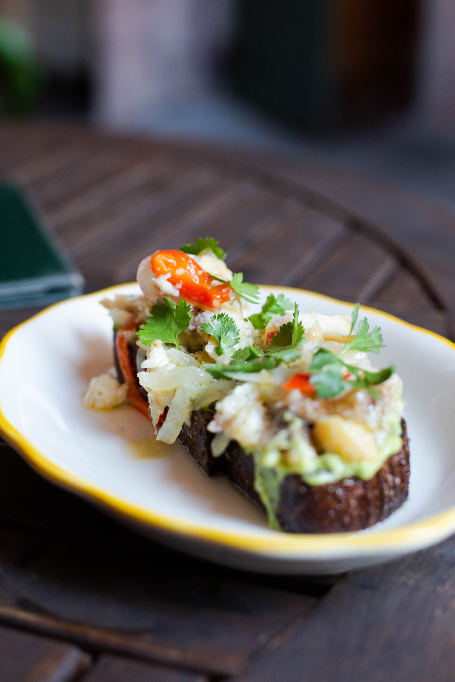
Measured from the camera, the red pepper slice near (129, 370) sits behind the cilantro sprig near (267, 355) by 5.5 cm.
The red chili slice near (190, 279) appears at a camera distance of 39.3 cm.
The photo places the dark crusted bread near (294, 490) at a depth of 31.4 cm.
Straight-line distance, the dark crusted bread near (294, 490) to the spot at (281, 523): 1.5 cm.
